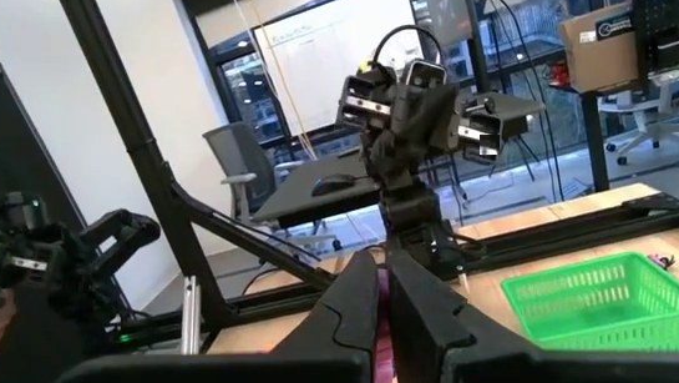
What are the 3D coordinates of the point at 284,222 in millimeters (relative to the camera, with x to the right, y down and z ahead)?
(-146, 84, 1087)

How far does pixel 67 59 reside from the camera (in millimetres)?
2651

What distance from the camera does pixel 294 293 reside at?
27.62 inches

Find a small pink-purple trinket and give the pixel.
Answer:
(383, 328)

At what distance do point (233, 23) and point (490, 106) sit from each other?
3030 millimetres

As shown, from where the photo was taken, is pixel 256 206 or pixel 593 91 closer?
pixel 593 91

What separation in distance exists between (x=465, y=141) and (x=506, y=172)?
10.512 feet

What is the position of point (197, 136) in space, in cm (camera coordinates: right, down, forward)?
(-119.9, -46.2, 343.6)

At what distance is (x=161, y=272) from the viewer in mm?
3375

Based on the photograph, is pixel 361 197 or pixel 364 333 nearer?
pixel 364 333

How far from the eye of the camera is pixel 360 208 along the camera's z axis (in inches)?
41.60

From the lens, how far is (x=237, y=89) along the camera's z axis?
3630mm

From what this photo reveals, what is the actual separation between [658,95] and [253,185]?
113.66 inches

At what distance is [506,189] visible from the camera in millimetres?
3065

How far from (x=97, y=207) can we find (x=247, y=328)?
2374 mm

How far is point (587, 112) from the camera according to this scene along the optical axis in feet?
7.433

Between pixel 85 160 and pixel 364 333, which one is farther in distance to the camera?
pixel 85 160

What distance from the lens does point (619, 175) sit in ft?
8.871
